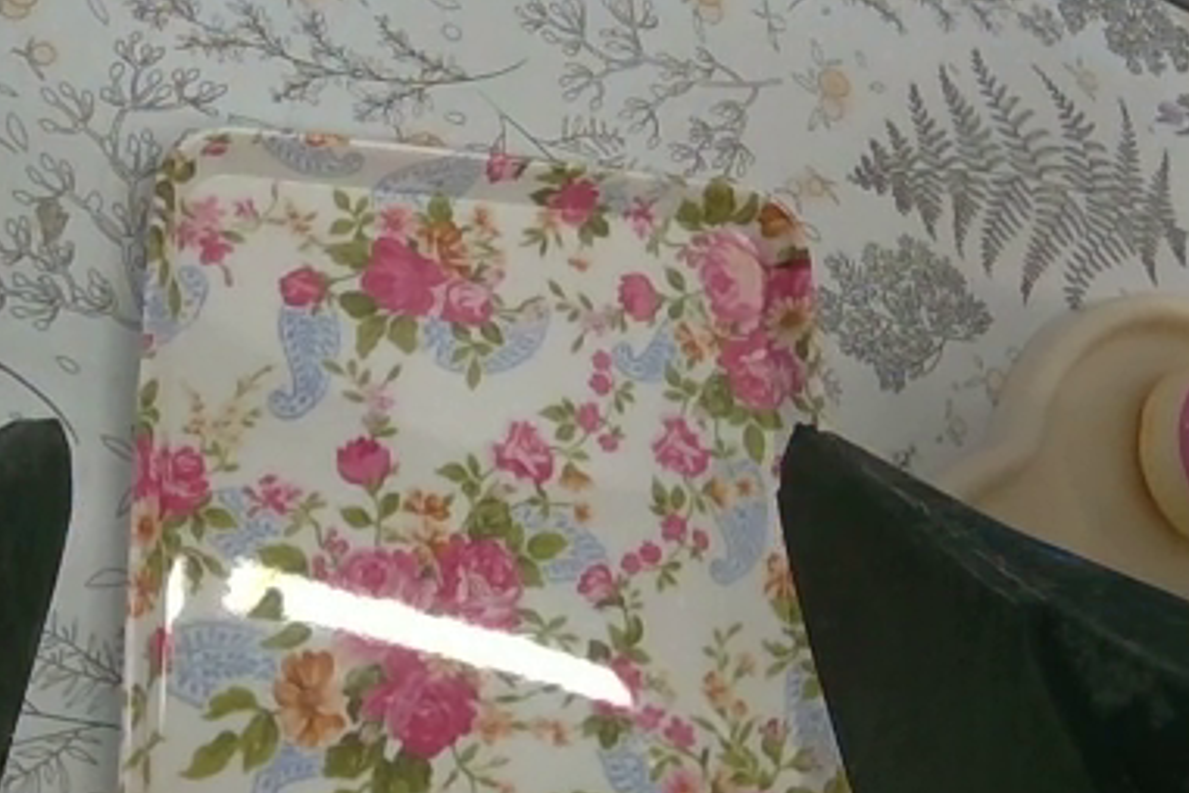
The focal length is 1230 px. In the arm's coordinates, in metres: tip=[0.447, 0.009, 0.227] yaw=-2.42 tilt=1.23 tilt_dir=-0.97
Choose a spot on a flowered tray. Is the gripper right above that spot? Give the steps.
Flowered tray: pixel (479, 757)
Spot straight below the gripper: (191, 600)
Error right in the image ~ 0.083 m
Error up in the image ~ -0.040 m
Image right, in the arm's axes = (cos(yaw), sin(yaw)) = (cos(-2.42), sin(-2.42)) = (-0.751, -0.661)
Image up, in the arm's axes = (-sin(yaw), cos(yaw)) = (0.661, -0.751)
Move = error right * image right + error up * image up = 0.083 * (-0.751, -0.661) + (-0.040) * (0.661, -0.751) = (-0.089, -0.025) m
New position = tip + move = (0.447, 0.009) + (-0.089, -0.025) = (0.358, -0.016) m
Distance to move = sqrt((-0.089)**2 + (-0.025)**2) = 0.092 m
Lined up (within 0.02 m)? 0.092 >= 0.02, so no
